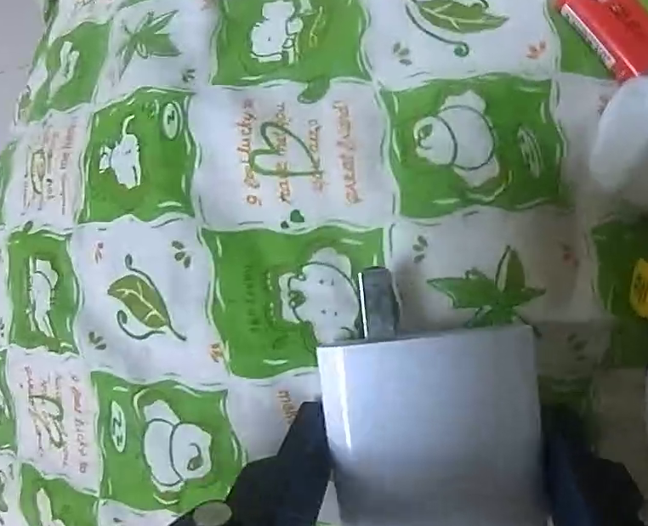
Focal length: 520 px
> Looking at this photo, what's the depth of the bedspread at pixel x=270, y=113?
0.130 metres
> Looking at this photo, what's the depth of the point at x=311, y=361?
0.121 metres
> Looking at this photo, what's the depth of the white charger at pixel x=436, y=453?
0.095 metres
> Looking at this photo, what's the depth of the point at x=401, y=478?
0.096 metres
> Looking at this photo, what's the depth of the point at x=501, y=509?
0.092 metres
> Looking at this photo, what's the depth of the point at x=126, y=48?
0.147 metres
